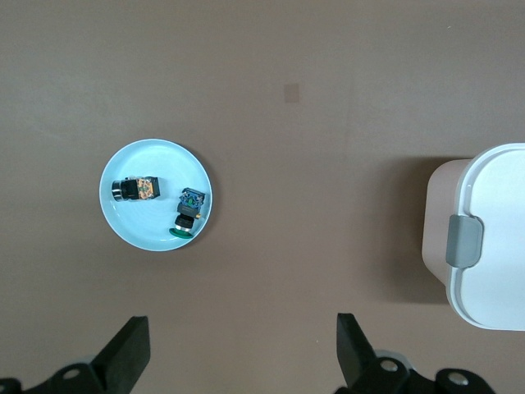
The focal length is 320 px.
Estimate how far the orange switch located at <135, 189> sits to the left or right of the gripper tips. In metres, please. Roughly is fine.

From here, 0.20 m to the left.

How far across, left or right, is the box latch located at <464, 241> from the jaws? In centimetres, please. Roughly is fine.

It's 25 cm to the right.

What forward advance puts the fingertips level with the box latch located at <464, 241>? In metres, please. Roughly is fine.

0.22 m or so.

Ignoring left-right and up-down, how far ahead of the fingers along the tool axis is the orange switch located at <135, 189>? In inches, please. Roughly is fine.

That'd be 14 in.

